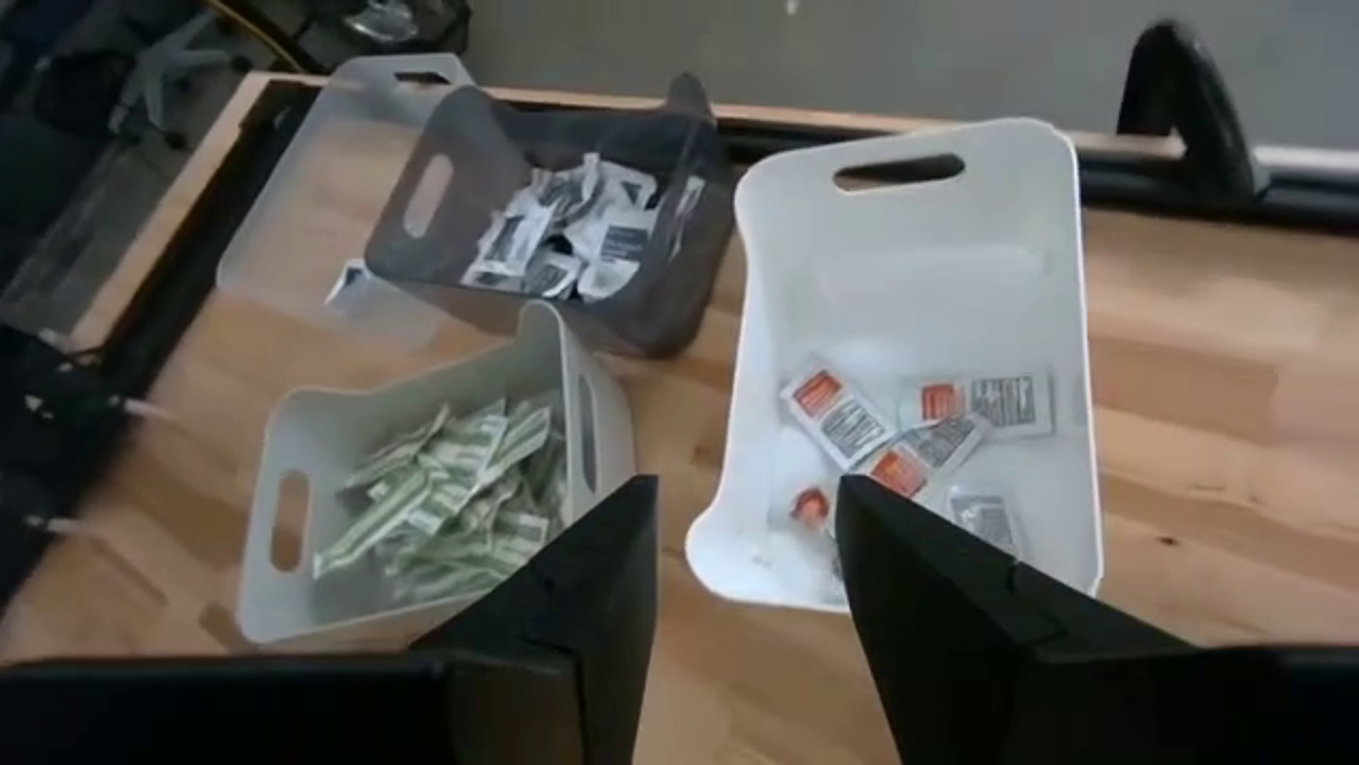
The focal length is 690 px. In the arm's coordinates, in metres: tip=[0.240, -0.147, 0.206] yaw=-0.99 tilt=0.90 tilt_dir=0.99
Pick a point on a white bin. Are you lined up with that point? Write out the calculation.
White bin: at (914, 319)
Spot straight below the gripper: (952, 630)
Error right in the picture ~ 0.004 m
Error up in the picture ~ 0.145 m
Picture right, in the arm's axes = (cos(yaw), sin(yaw)) = (cos(-0.99), sin(-0.99)) = (0.549, -0.836)
Picture up, in the arm's axes = (-sin(yaw), cos(yaw)) = (0.836, 0.549)
Move = error right * picture right + error up * picture up = 0.004 * (0.549, -0.836) + 0.145 * (0.836, 0.549) = (0.123, 0.076) m
Target = tip + move = (0.240, -0.147) + (0.123, 0.076) = (0.363, -0.071) m
Distance to move = sqrt(0.123**2 + 0.076**2) = 0.145 m
Lined up (within 0.02 m)? 0.145 >= 0.02, so no
